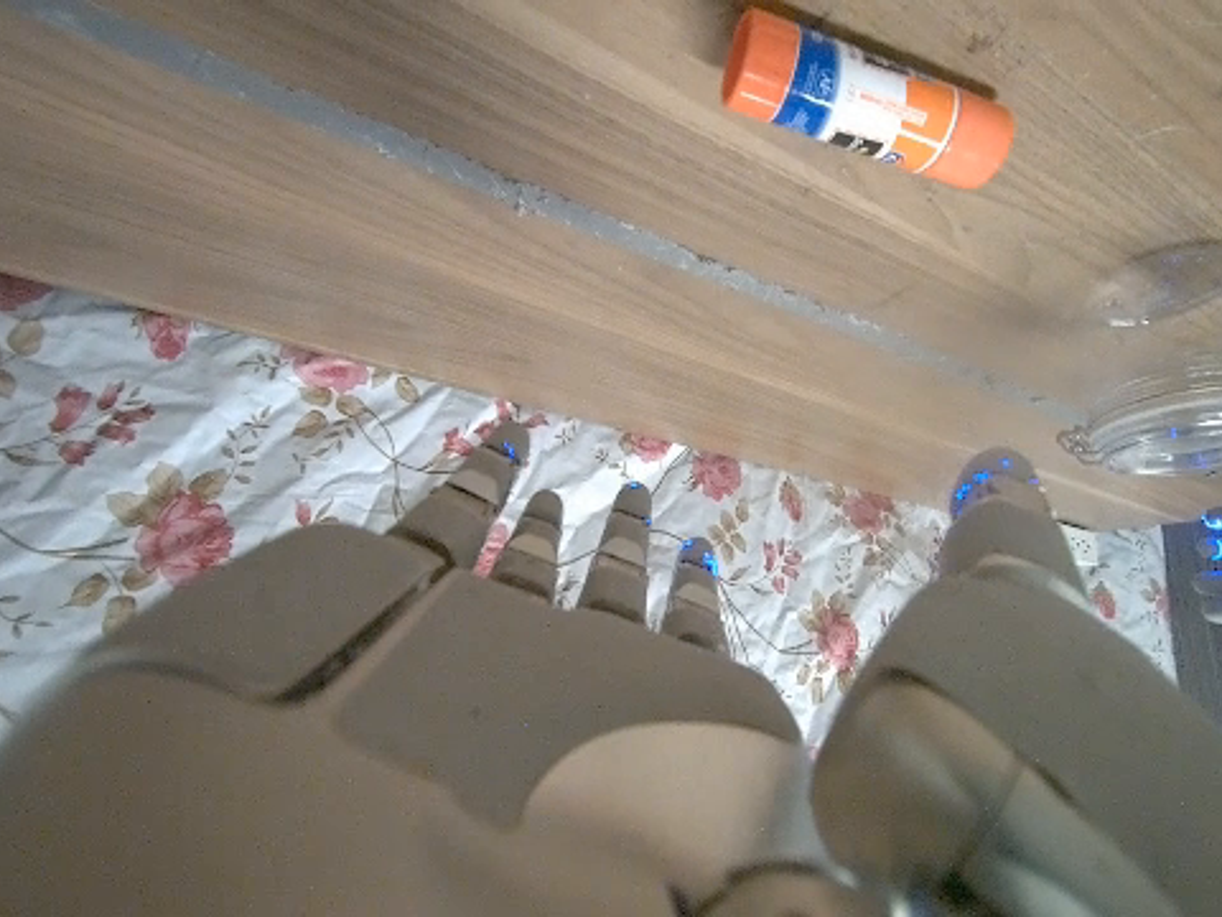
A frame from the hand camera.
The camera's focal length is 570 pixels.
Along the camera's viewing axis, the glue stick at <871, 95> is 0.189 m out.
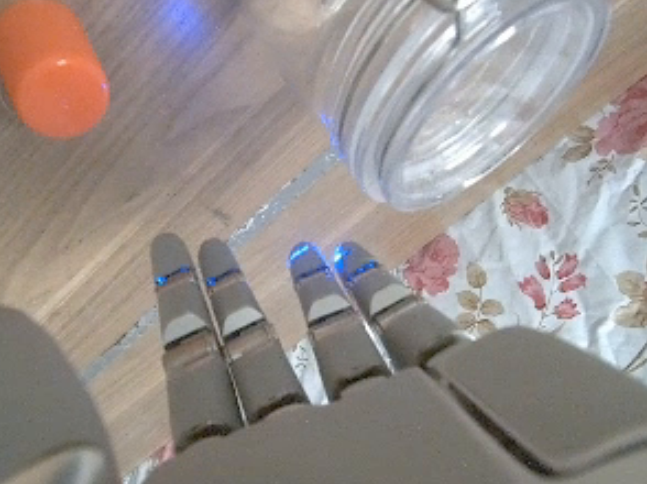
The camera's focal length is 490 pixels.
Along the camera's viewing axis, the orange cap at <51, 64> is 0.131 m out.
